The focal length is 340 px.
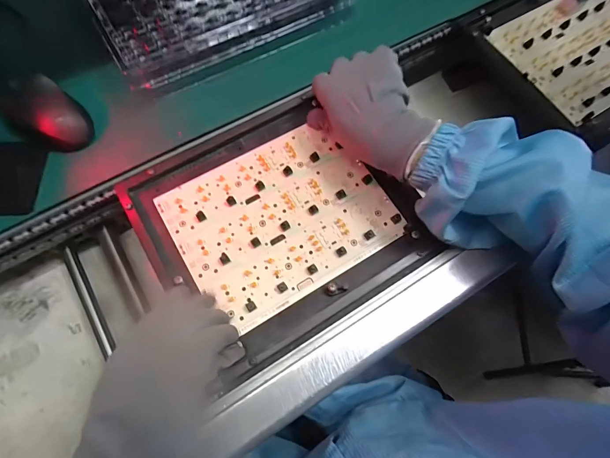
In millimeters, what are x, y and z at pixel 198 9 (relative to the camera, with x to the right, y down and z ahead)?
(-120, -248, 384)

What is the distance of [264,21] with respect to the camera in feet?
1.294

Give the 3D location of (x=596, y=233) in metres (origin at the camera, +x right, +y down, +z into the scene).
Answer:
(0.211, 0.003, 0.246)

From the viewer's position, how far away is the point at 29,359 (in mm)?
402

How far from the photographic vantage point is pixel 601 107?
391 mm

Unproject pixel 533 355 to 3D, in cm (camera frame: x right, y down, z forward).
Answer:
(56.7, 31.4, 84.4)

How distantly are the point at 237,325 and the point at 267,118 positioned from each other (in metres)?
0.232

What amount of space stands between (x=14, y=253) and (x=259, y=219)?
0.262 m

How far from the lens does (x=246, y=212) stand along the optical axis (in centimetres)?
36.0

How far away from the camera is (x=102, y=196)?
1.200ft

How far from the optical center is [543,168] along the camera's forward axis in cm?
25.4

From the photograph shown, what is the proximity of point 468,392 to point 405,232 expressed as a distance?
1046mm

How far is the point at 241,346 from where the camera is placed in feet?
1.031

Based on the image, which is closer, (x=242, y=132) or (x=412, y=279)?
(x=412, y=279)

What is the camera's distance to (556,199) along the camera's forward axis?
0.821ft

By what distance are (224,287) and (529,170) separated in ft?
0.919

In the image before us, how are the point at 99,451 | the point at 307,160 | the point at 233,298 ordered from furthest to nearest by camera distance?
the point at 307,160 > the point at 233,298 > the point at 99,451

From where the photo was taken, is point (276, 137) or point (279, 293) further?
point (276, 137)

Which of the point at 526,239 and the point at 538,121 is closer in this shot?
the point at 526,239

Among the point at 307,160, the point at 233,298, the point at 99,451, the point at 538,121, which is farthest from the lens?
the point at 538,121

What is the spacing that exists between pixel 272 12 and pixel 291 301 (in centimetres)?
32.8

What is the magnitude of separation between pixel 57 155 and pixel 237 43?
0.230 metres

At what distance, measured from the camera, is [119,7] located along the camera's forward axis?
0.369m
